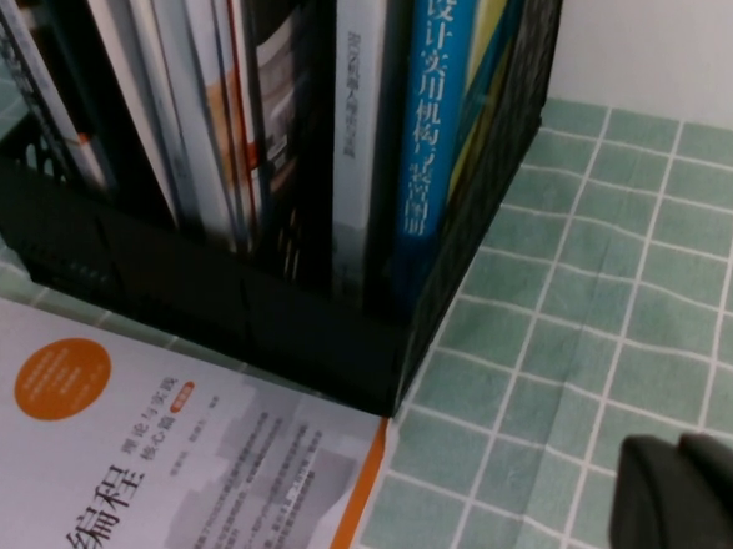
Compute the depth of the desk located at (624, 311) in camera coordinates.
17.0 in
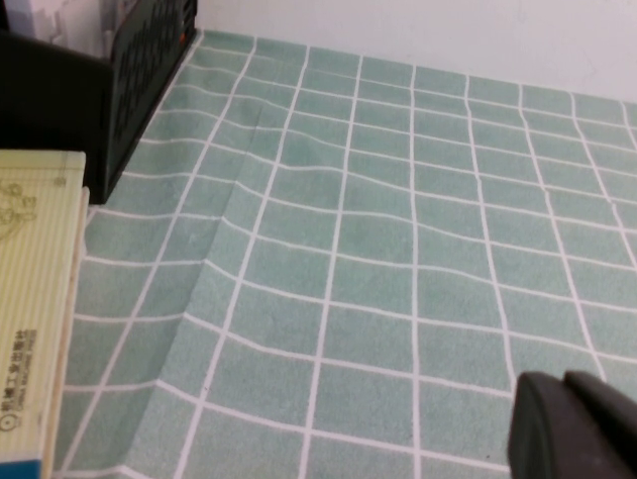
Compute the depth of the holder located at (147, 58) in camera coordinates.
15.6 in
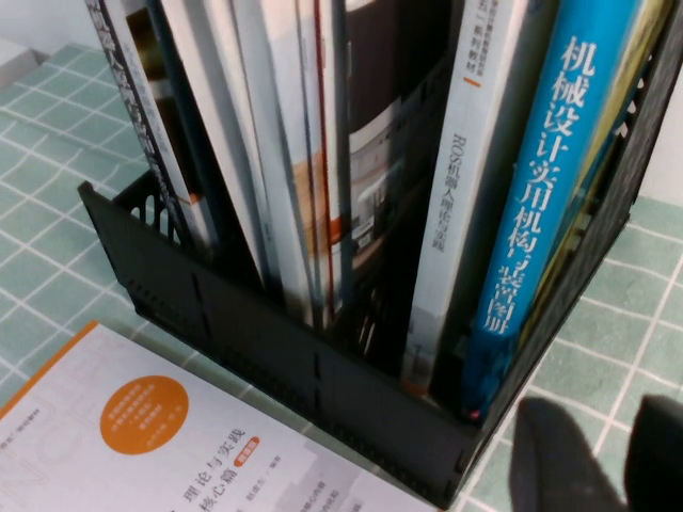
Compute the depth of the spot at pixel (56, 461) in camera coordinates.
14.1 in
